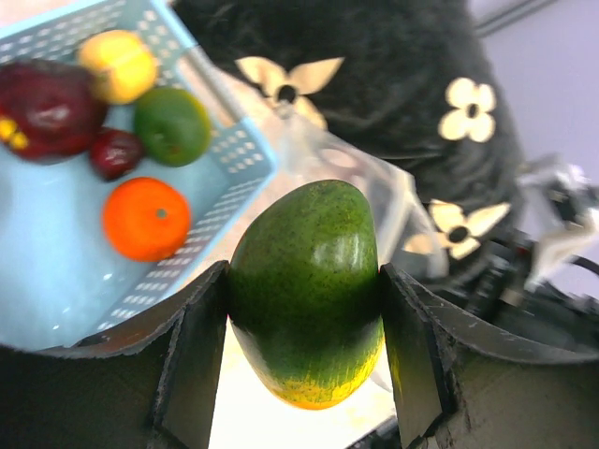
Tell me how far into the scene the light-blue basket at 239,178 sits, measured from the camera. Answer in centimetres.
Approx. 42.5 cm.

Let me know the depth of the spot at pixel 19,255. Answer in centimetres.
Approx. 29.5 cm.

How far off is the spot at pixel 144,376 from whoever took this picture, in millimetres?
Approx. 70 mm.

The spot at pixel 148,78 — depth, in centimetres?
Approx. 34.7 cm.

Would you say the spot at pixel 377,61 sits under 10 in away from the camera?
Nope.

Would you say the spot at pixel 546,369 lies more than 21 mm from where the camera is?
Yep.

